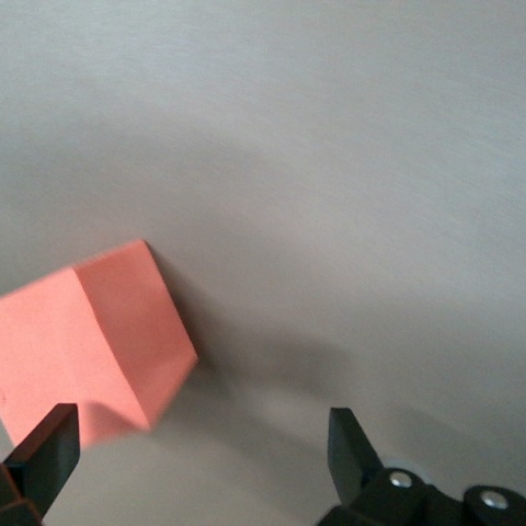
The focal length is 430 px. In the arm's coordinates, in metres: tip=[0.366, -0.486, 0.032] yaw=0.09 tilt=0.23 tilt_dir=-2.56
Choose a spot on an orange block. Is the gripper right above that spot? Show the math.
Orange block: at (80, 342)
Going straight down, the gripper lands at: (227, 380)
Gap right in the picture ≈ -0.040 m
Gap up in the picture ≈ 0.039 m
Picture right, in the arm's axes = (cos(yaw), sin(yaw)) = (cos(0.09), sin(0.09)) = (0.996, 0.090)
Picture up, in the arm's axes = (-sin(yaw), cos(yaw)) = (-0.090, 0.996)
Move = gap right · picture right + gap up · picture up = -0.040 · (0.996, 0.090) + 0.039 · (-0.090, 0.996) = (-0.043, 0.035) m
Target = tip + move = (0.366, -0.486) + (-0.043, 0.035) = (0.323, -0.451) m
Length of the move = √((-0.043)² + 0.035²) = 0.055 m
Lined up (within 0.02 m)? 0.055 ≥ 0.02, so no
